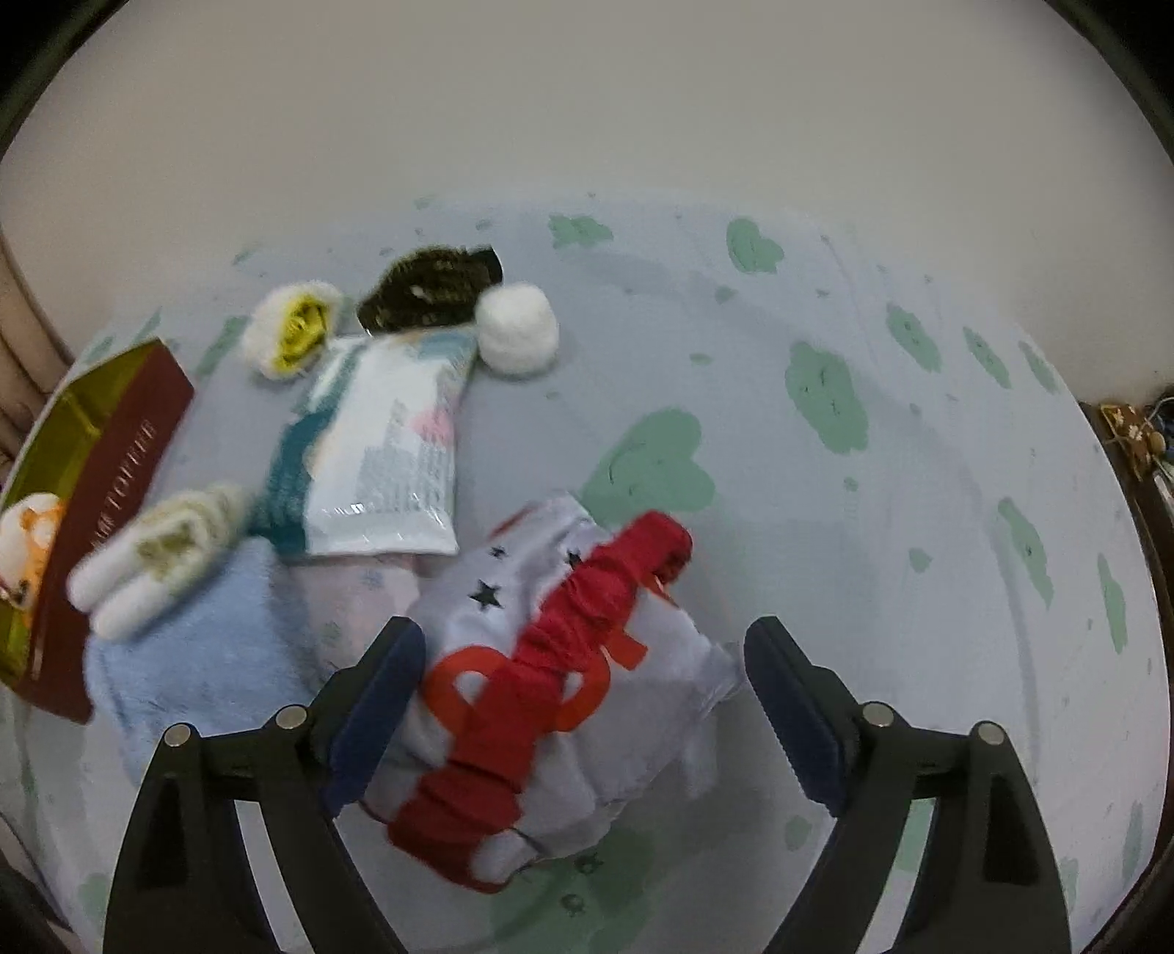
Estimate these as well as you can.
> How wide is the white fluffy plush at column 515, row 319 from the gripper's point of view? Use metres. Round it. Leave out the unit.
0.04
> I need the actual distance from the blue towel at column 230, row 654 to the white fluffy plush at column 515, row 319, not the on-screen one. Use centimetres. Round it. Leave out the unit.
16
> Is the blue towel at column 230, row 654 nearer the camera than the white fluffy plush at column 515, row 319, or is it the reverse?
blue towel
